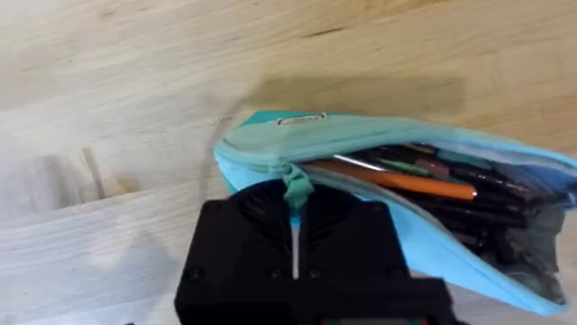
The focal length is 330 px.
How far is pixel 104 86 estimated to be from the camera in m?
0.271

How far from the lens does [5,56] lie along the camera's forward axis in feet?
0.896

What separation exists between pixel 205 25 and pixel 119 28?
7.0cm

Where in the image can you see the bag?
(379,148)

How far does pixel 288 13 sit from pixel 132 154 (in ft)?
0.563

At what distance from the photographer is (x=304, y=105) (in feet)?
0.868

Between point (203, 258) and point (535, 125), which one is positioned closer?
point (203, 258)

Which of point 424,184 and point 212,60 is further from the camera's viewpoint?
point 212,60

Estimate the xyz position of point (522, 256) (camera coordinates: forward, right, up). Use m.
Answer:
(0.231, 0.161, -0.069)

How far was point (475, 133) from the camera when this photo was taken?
19.2 centimetres

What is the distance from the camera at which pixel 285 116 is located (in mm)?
247

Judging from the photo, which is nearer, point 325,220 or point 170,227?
point 325,220

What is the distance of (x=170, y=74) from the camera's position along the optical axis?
26.8cm

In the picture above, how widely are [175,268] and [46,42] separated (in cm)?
21.5

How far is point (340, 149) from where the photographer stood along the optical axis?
0.192 meters

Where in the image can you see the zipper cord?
(295, 188)

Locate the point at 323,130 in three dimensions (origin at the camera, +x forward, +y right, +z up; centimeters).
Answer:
(20.3, 1.9, 1.7)

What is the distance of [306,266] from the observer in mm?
117

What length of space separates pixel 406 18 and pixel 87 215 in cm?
30.6
